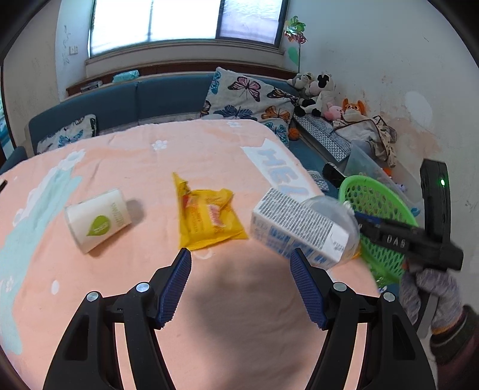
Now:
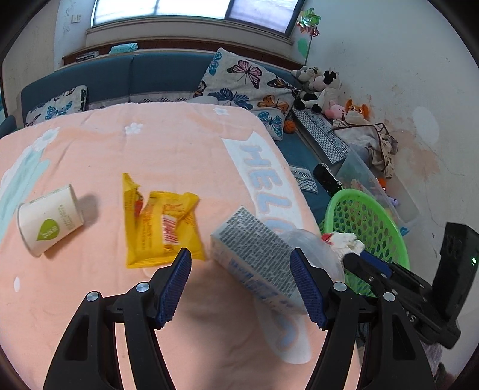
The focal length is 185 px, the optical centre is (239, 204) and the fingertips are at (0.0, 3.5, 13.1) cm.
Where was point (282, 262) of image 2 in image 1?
[310, 223]
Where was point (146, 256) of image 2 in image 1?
[198, 237]
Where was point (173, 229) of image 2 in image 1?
[218, 216]
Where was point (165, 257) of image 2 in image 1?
[213, 238]
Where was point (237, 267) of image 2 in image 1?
[276, 235]
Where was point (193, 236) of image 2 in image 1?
[234, 220]
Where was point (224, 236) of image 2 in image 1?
[262, 210]
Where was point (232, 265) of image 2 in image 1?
[271, 235]
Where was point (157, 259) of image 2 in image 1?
[205, 242]
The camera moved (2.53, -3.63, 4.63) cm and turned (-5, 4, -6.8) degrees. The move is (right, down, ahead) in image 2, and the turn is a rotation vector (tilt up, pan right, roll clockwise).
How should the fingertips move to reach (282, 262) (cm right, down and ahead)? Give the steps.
Same point in image 1: (310, 223)
Lens distortion: small
Without the rotation = (310, 223) rotated by (5, -4, 6.8) degrees = (293, 214)
Disparity in y = 214 − 262 = -48 px
Pixels from centre = 214 − 204 = 10 px
Depth = (focal length × move down − pixels from centre × move ahead) ÷ disparity = (185 × (-3.63) − 10 × 4.63) ÷ (-48) = (-671.55 − 46.3) ÷ (-48) = -717.85 ÷ (-48) = 15.0 cm
Right of the camera ≈ 3.7 cm
Down from the camera ≈ 5.0 cm
From the fingertips = (right, down, depth) − fingertips = (3.7, 5.0, 15.0) − (0.0, 3.5, 13.1) = (3.7, 1.5, 1.9) cm
Between the fingers? no
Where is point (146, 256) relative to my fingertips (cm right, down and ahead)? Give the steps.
Same point in image 1: (198, 237)
Lens distortion: too large to triangulate
Depth ≈ 15.8 cm
Right of the camera ≈ -9.0 cm
Down from the camera ≈ 5.0 cm
From the fingertips = (right, down, depth) − fingertips = (-9.0, 5.0, 15.8) − (0.0, 3.5, 13.1) = (-9.0, 1.5, 2.7) cm
Between the fingers? no
